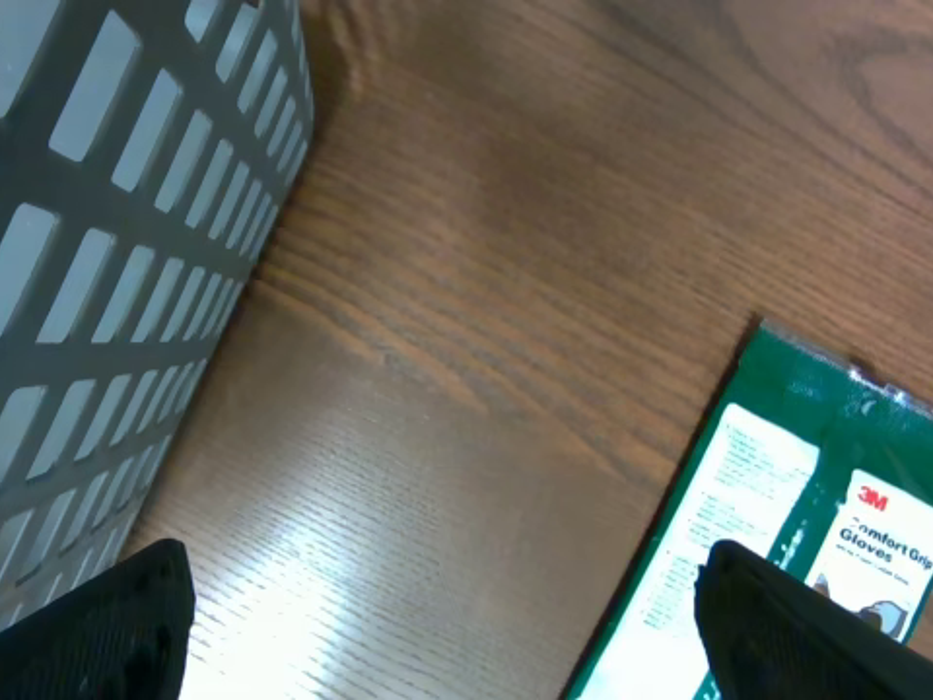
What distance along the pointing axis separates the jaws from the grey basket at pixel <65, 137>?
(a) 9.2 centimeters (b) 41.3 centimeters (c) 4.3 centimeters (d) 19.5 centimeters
c

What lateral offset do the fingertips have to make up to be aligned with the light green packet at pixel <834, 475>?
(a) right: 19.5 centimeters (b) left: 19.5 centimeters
a

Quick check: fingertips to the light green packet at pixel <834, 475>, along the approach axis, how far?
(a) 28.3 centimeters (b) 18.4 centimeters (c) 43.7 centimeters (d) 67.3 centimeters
b

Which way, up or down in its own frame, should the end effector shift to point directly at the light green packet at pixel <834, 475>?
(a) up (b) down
b

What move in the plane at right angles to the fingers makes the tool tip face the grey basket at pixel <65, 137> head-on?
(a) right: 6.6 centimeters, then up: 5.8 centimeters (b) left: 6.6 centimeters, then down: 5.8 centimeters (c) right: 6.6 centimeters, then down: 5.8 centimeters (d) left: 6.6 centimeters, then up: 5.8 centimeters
d

